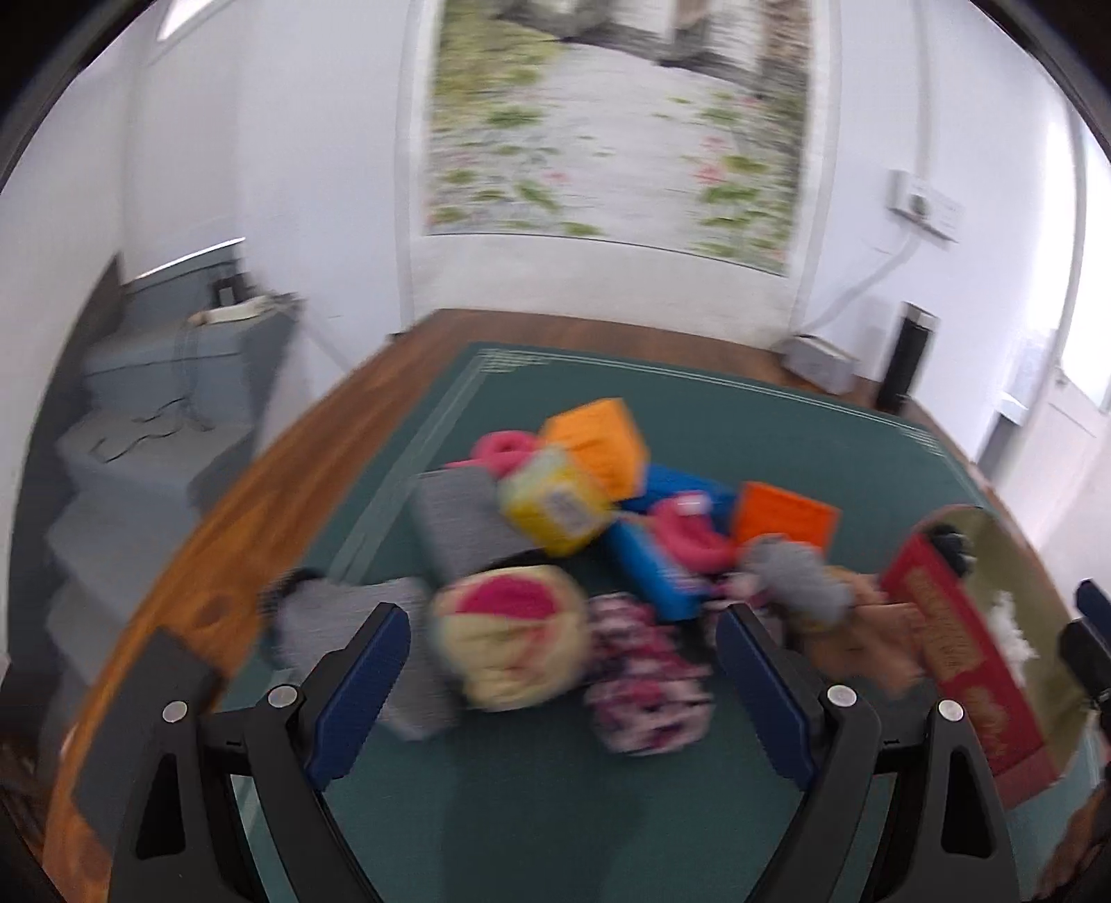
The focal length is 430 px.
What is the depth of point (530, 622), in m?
0.174
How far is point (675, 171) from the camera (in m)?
0.539
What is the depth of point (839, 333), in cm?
65.0
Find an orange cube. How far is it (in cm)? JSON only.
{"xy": [599, 434], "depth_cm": 27.4}
